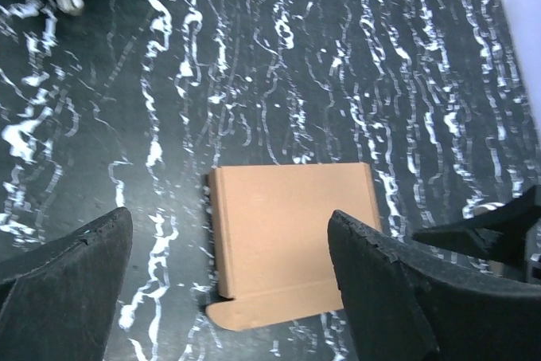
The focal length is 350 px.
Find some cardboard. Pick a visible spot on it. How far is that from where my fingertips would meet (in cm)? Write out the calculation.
Where the fingertips would meet: at (229, 214), depth ≈ 14.9 cm
Cardboard: at (274, 202), depth ≈ 36.9 cm
Forward = object depth - fingertip depth = 36.9 - 14.9 = 22.0 cm
Right of the fingertips ≈ 4.5 cm
Down from the fingertips ≈ 1.3 cm
Straight-line distance = sqrt(forward^2 + right^2 + down^2) = sqrt(22.0^2 + 4.5^2 + 1.3^2) = 22.5 cm
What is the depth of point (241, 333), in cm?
35.8
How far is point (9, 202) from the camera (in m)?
0.307
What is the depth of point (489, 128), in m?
0.595
